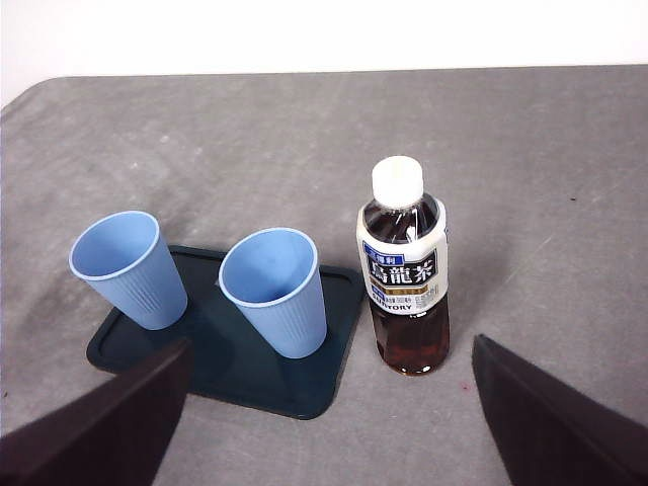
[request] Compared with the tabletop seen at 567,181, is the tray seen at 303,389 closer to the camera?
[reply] yes
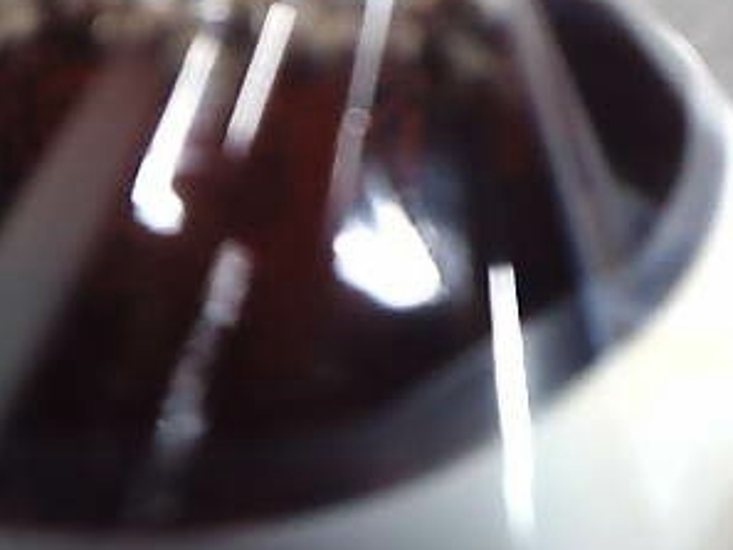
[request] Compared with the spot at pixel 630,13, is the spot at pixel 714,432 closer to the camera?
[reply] yes
